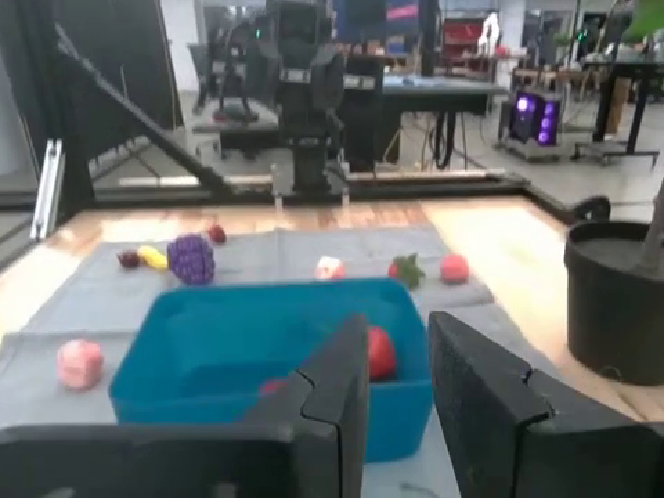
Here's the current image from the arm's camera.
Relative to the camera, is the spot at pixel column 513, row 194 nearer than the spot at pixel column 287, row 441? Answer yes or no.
no
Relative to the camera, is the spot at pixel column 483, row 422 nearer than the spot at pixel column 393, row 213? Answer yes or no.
yes
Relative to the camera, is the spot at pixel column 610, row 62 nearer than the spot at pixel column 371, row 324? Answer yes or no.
no
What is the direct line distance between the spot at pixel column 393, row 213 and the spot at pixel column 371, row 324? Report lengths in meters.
0.353 m
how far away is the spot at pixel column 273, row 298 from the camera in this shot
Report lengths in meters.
0.351 m
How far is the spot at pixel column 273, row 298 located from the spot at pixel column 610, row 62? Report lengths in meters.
5.057 m
